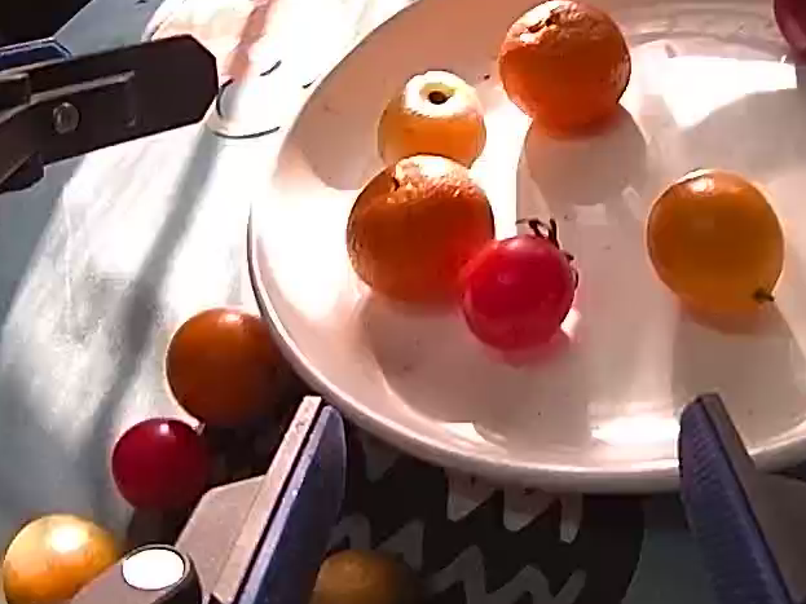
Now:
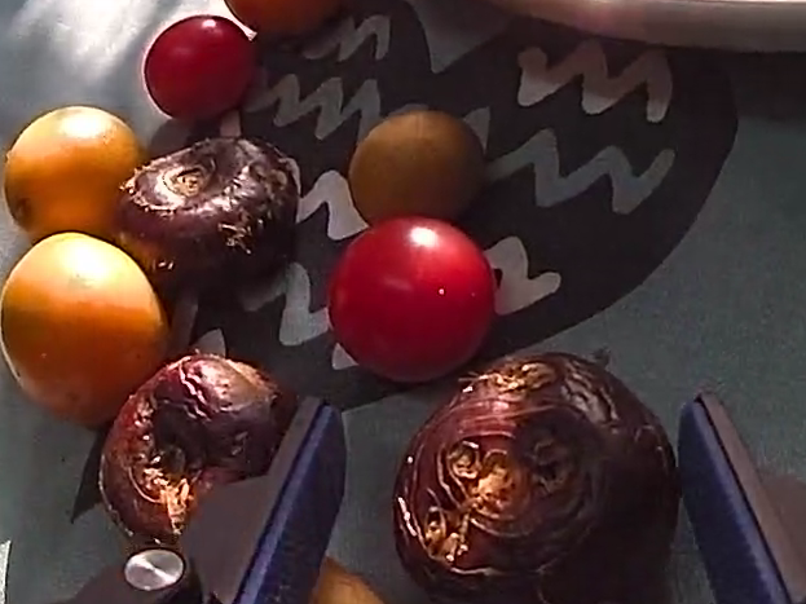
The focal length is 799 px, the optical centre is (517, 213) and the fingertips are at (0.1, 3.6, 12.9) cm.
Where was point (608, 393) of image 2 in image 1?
out of view
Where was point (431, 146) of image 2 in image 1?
[366, 595]
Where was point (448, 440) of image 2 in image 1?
out of view
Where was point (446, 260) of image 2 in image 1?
out of view
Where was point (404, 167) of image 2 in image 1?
out of view
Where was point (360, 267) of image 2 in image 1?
out of view
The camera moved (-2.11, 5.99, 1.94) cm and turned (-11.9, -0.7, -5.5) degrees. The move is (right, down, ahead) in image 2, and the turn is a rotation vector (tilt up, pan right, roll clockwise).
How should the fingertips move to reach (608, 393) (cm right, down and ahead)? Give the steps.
Match in image 1: out of view, so can't triangulate
Depth ~ 11.8 cm
Right of the camera = (x - centre x) * depth / focal length = (608 - 517) * 11.8 / 799 = 1.3 cm
Down from the camera = (y - centre y) * depth / focal length = (393 - 213) * 11.8 / 799 = 2.7 cm
Offset = (right, down, depth) - fingertips = (1.3, 2.7, 11.8) - (0.1, 3.6, 12.9) = (1.2, -0.9, -1.1) cm
Between the fingers? maybe
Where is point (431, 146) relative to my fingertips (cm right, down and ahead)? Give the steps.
Match in image 1: (366, 595)
Lens distortion: too large to triangulate
Depth ~ 15.7 cm
Right of the camera = (x - centre x) * depth / focal length = (431 - 517) * 15.7 / 799 = -1.7 cm
Down from the camera = (y - centre y) * depth / focal length = (146 - 213) * 15.7 / 799 = -1.3 cm
Offset = (right, down, depth) - fingertips = (-1.7, -1.3, 15.7) - (0.1, 3.6, 12.9) = (-1.8, -4.9, 2.8) cm
Between the fingers? no
